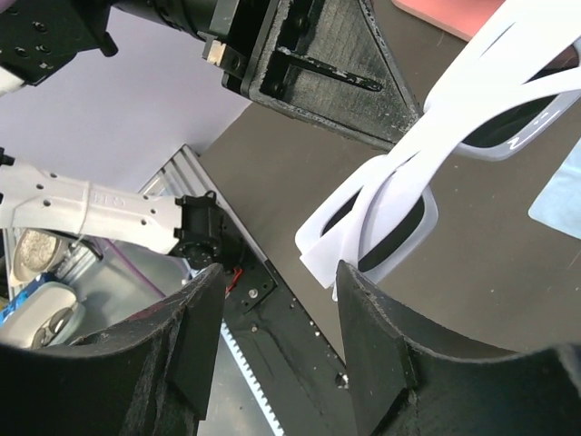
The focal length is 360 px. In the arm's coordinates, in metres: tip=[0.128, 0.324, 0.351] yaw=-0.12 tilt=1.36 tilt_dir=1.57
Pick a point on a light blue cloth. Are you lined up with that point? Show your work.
Light blue cloth: pixel (556, 208)
Going straight down, the gripper lands at: (415, 351)
Offset right in the image ≈ 0.180 m
Offset up in the image ≈ 0.147 m
Image right, in the arm's axes = (cos(yaw), sin(yaw)) = (cos(-0.12), sin(-0.12)) = (0.993, -0.120)
Image up, in the arm's axes = (-sin(yaw), cos(yaw)) = (0.120, 0.993)
Move = offset right × image right + offset up × image up = 0.180 × (0.993, -0.120) + 0.147 × (0.120, 0.993) = (0.196, 0.124) m
Goal = tip + move = (0.128, 0.324) + (0.196, 0.124) = (0.324, 0.448) m
Length of the move = √(0.196² + 0.124²) = 0.232 m
Lined up (within 0.02 m)? 0.232 ≥ 0.02, so no
